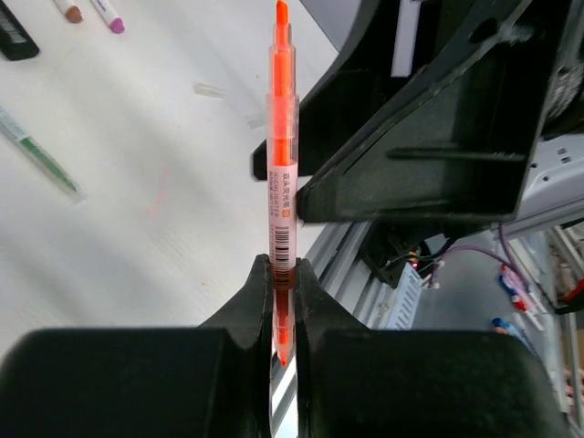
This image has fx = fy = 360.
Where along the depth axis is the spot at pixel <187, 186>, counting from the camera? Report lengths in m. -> 0.314
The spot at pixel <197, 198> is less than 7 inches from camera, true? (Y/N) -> N
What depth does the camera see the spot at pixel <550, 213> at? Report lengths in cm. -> 69.3
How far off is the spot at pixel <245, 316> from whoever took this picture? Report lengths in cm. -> 8.7
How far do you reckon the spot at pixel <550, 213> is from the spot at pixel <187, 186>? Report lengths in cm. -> 71.0
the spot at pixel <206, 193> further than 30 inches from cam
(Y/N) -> N
